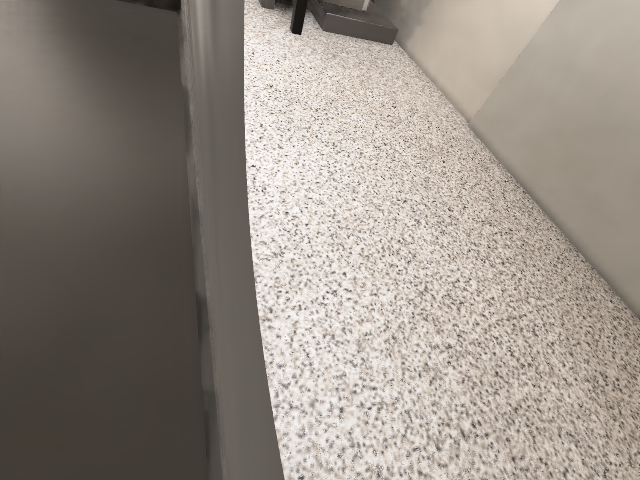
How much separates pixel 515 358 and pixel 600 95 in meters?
1.009

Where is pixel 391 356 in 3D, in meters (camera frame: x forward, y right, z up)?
(0.691, 0.169, -0.275)

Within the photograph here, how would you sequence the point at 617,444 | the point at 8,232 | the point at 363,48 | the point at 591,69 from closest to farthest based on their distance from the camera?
1. the point at 8,232
2. the point at 617,444
3. the point at 591,69
4. the point at 363,48

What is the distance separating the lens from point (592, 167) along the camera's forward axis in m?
1.095

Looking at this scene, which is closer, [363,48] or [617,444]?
[617,444]

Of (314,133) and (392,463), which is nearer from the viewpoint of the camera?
(392,463)

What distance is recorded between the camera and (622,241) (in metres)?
1.033

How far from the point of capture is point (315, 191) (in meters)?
0.954

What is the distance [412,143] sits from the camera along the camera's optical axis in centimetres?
130.6

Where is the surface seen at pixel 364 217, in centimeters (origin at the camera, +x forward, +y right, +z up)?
(94.4, 14.3, 7.2)

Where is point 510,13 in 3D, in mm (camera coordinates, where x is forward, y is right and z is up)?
(1352, 879, 1045)

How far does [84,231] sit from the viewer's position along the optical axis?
56.7 cm

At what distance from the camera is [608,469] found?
0.670 m

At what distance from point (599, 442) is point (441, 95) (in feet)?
5.540

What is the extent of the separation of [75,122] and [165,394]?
0.697 metres

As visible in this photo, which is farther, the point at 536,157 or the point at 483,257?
the point at 536,157

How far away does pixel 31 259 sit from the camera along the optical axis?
512 mm

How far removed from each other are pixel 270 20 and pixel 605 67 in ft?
5.273

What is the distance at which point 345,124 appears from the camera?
1249 mm

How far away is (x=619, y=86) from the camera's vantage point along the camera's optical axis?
100.9 cm

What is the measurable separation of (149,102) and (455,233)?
3.428 ft

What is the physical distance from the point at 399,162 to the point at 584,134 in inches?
27.12

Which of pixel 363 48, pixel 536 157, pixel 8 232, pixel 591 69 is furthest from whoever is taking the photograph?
pixel 363 48
